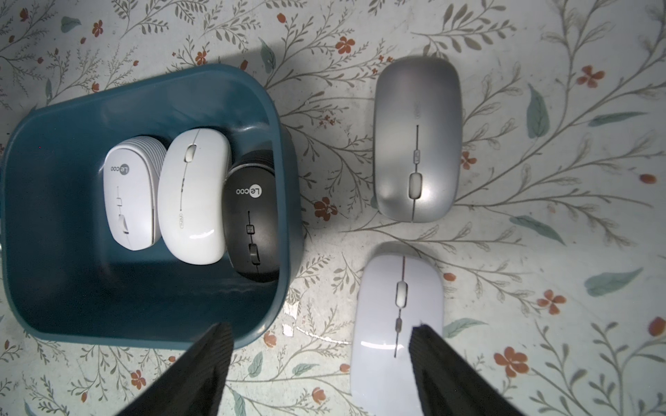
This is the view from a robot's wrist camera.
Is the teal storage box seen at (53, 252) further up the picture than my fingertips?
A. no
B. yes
B.

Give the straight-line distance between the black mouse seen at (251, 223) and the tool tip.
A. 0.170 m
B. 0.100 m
B.

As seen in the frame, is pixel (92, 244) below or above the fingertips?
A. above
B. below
A.

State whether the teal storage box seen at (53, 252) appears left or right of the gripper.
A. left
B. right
A.

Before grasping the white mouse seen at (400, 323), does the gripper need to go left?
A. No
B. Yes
A.

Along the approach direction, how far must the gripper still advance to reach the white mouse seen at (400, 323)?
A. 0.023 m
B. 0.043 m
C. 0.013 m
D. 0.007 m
B.

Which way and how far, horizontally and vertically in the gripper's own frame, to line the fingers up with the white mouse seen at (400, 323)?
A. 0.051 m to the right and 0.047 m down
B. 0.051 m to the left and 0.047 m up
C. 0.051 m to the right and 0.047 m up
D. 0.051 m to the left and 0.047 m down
A.

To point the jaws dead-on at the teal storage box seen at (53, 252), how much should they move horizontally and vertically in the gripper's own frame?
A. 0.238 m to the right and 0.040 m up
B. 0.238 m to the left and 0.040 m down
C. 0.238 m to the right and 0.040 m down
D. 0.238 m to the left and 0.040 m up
B.

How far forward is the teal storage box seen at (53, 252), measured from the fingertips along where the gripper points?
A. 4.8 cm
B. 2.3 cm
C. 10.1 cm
C.

